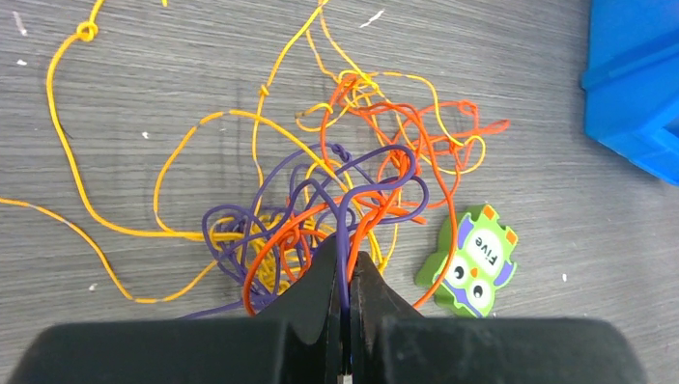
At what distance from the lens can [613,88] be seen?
0.34 m

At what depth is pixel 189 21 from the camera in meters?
0.22

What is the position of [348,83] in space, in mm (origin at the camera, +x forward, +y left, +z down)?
(257, -6, -66)

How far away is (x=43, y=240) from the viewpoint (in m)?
0.18

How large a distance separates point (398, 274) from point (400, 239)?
0.02 metres

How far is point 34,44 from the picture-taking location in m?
0.19

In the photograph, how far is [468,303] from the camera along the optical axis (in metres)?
0.25

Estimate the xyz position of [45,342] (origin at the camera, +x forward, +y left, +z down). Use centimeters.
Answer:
(3.4, 2.4, 1.2)

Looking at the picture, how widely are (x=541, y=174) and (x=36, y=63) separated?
32.4 centimetres

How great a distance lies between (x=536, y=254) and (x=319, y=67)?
0.21 m

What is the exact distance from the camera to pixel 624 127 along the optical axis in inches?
12.38

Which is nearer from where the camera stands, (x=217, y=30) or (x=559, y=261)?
(x=217, y=30)

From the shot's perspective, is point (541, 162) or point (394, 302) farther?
point (541, 162)

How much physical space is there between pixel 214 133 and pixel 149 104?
0.03 metres

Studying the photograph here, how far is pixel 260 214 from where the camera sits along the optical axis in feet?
0.72

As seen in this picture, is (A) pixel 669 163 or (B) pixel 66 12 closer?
(B) pixel 66 12

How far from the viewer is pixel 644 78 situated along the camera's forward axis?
0.31 m

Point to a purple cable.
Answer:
(338,152)
